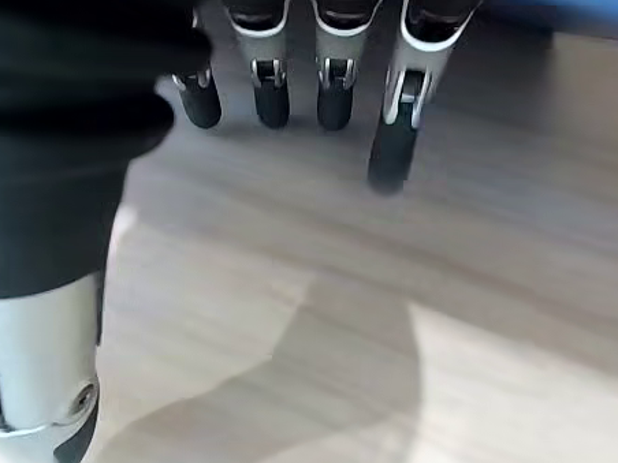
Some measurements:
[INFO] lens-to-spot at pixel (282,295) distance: 0.15 meters
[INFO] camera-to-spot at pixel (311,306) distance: 0.15 meters
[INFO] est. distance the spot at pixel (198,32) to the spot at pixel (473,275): 0.14 meters
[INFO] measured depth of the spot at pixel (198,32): 0.06 meters
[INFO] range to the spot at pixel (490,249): 0.17 meters
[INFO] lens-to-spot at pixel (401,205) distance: 0.18 meters
